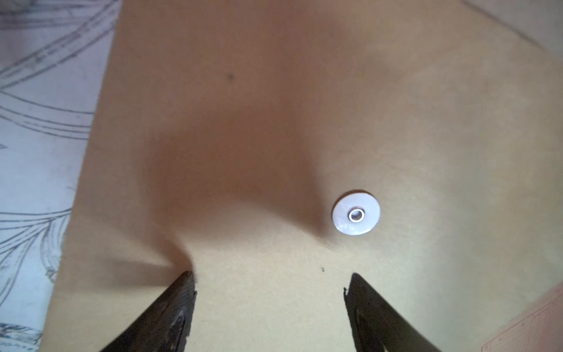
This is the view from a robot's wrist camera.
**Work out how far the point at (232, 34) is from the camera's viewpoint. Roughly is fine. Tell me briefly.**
I'd estimate 69 millimetres.

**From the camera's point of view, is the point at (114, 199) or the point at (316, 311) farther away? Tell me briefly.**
The point at (316, 311) lies farther out.

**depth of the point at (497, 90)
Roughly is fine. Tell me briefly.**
About 93 millimetres from the camera.

